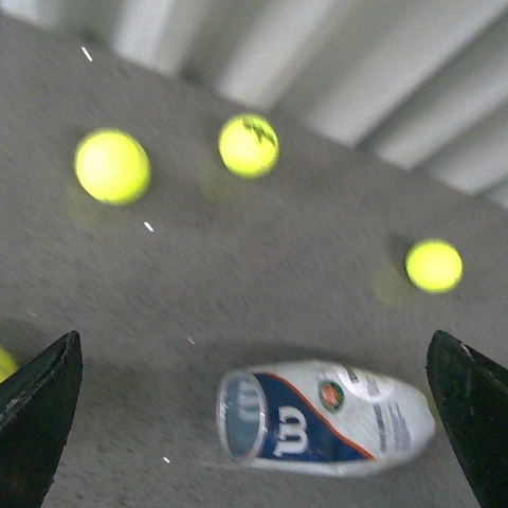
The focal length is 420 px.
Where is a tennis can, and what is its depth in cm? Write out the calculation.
Position in the image: (326, 417)
Edges: (318, 475), (332, 362)
Size in pixels = sqrt((332 - 318)**2 + (475 - 362)**2) = 114 px
True size ~ 9.5 cm
Depth = focal length * true size / size in pixels = 420 * 9.5 / 114 = 35.0 cm
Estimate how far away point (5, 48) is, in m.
0.456
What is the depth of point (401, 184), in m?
0.692
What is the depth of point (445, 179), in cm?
70.7
